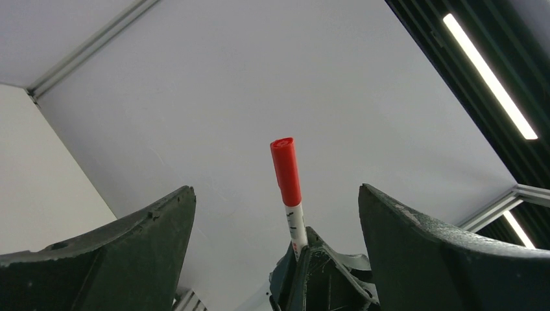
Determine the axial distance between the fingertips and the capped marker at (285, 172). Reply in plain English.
Measured along the approach axis, the fingertips are short of the capped marker at (285, 172) by 0.6 cm.
